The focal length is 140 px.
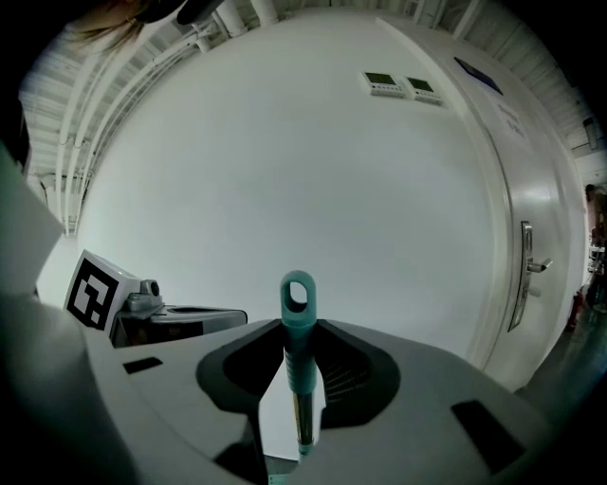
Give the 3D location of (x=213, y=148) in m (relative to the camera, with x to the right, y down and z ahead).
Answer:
(-0.215, -0.232, 0.273)

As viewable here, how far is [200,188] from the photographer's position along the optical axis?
0.28m

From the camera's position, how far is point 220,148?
0.27 metres

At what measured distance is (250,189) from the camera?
259mm

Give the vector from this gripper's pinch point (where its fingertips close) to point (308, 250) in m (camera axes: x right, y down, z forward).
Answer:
(0.016, -0.042, 0.138)

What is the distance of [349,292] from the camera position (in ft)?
0.77

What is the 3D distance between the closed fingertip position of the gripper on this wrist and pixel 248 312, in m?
0.21

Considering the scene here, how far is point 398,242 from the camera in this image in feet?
0.72

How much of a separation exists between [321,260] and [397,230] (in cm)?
14.3

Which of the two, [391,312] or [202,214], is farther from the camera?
[202,214]

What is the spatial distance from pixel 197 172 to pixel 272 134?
20.4 cm

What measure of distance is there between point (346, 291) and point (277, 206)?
7.60 inches

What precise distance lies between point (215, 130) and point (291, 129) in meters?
0.21

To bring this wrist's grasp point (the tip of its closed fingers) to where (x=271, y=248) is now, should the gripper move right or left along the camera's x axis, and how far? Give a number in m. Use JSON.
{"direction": "left", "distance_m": 0.050}

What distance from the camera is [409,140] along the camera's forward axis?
207 millimetres

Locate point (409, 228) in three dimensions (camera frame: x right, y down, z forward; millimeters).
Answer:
(185, -27, 217)

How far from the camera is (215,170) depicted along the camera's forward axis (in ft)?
0.89

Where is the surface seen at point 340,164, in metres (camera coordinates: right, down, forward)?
(0.067, -0.143, 0.231)

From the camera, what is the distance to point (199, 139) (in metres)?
0.28

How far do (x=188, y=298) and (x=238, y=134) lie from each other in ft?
1.36

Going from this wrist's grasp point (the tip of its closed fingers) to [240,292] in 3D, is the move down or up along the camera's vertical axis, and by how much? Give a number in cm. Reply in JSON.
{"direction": "down", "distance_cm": 4.4}

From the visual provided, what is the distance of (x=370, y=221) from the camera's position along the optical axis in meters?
0.23

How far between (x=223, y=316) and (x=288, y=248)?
15.3cm

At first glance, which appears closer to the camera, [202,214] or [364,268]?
[364,268]
